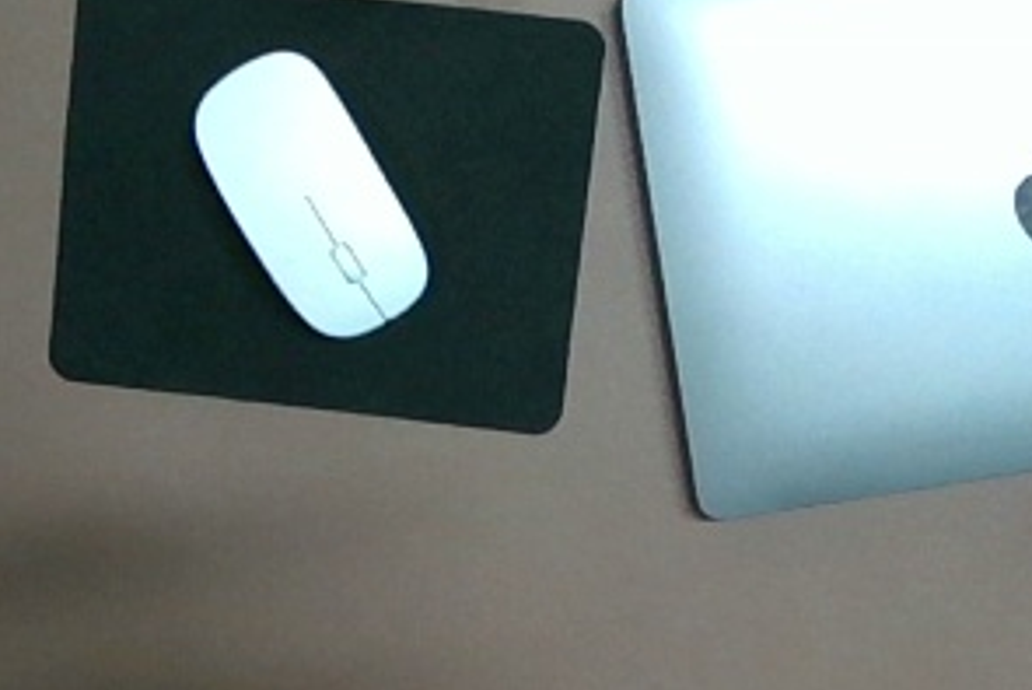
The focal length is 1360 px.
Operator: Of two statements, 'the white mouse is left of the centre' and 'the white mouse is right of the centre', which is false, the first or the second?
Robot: The second.
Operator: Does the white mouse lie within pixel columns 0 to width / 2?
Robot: Yes.
